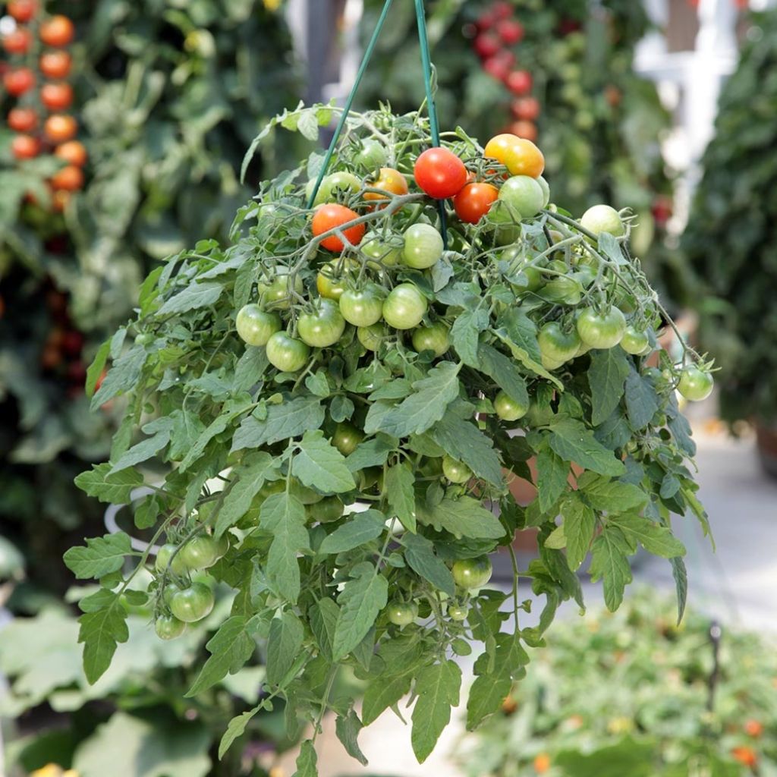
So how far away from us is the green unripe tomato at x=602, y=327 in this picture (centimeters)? roughly 74.7 cm
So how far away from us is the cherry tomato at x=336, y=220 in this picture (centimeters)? roughly 78.5 cm
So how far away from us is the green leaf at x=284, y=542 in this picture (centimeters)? roughly 73.5 cm
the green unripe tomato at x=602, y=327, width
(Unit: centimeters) roughly 2.5 cm
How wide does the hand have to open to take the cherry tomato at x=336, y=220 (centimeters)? roughly 2.6 cm
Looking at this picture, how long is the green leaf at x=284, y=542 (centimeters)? roughly 5.6 cm
